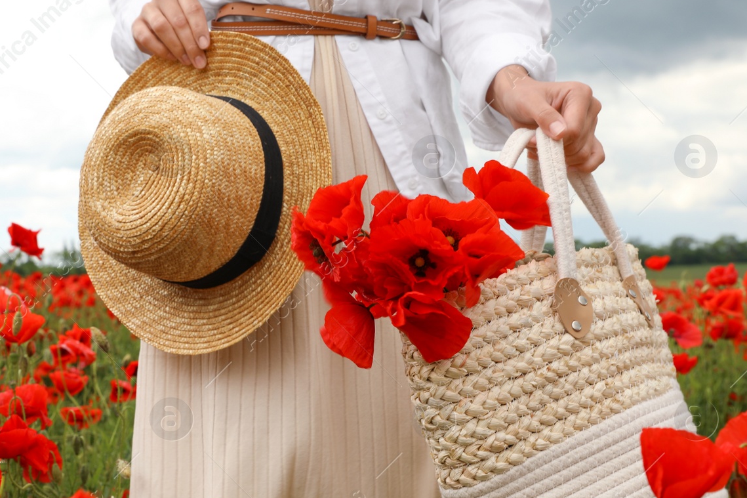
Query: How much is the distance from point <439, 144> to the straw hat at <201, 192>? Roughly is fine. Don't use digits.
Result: Thirteen inches.
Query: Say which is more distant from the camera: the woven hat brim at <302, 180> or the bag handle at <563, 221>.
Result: The woven hat brim.
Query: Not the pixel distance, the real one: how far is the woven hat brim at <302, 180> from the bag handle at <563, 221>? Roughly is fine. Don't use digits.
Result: Thirteen inches.
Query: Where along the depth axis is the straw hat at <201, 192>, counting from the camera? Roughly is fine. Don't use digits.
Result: Forty-three inches.
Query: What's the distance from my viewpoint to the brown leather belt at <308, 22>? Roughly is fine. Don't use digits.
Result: Forty-nine inches.
